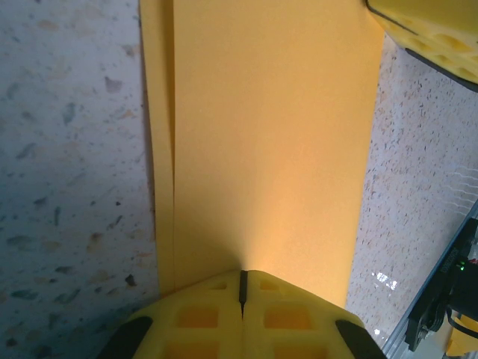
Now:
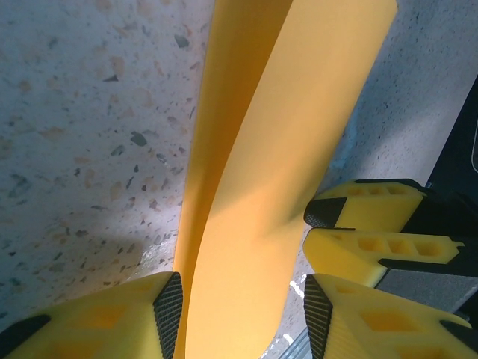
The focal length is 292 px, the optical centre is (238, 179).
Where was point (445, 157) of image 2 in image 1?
out of view
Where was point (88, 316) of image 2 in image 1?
on the gripper
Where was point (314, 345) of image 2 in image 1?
on the gripper
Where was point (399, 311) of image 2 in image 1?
on the gripper
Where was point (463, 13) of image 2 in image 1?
out of view
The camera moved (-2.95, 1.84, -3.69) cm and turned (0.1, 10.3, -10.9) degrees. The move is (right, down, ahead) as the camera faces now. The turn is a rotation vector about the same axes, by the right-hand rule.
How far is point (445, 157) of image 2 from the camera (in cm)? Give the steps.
Same point in image 1: out of view, so can't triangulate
Estimated depth ≈ 58.4 cm
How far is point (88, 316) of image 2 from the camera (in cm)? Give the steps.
Same point in image 1: it moves with the camera, so can't triangulate
Estimated depth ≈ 6.4 cm
